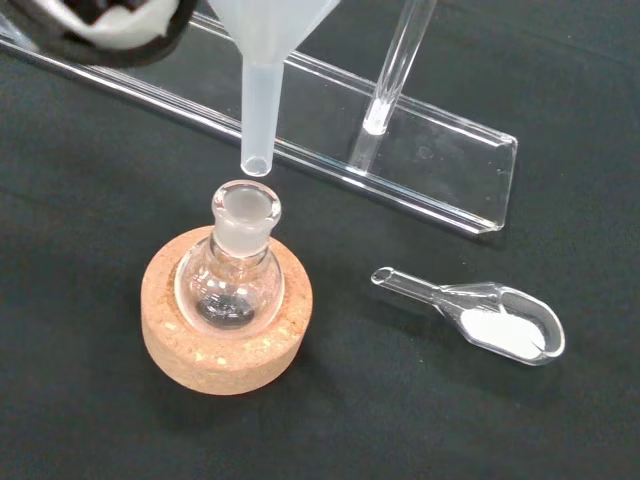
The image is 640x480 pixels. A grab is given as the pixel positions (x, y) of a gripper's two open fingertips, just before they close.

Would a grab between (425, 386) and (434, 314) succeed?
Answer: No

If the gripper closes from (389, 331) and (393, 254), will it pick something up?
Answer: No

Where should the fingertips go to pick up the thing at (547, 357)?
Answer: [[459, 340], [466, 280]]

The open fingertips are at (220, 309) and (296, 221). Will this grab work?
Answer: Yes

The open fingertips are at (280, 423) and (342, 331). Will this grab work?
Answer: No

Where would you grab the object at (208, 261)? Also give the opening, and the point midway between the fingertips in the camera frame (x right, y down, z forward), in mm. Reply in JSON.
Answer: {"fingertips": [[179, 222], [297, 241]], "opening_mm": 51, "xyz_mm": [-36, -4, 262]}

